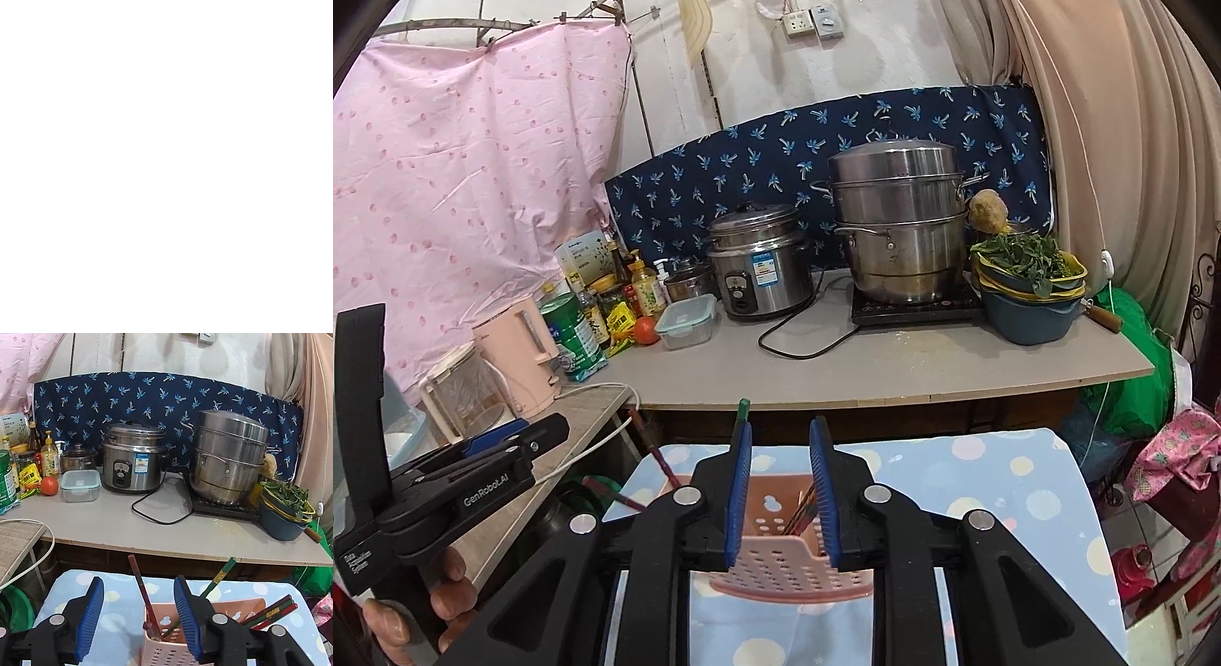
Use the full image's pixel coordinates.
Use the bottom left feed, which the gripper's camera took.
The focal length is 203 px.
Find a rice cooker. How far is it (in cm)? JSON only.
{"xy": [132, 462], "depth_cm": 70.4}
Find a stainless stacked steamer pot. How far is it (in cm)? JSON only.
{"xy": [231, 457], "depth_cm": 58.1}
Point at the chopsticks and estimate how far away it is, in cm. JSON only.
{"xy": [146, 598], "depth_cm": 24.9}
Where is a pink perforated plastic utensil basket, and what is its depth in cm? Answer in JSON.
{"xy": [172, 647], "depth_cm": 21.1}
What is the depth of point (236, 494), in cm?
65.9
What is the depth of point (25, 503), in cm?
68.9
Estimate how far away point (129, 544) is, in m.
0.538
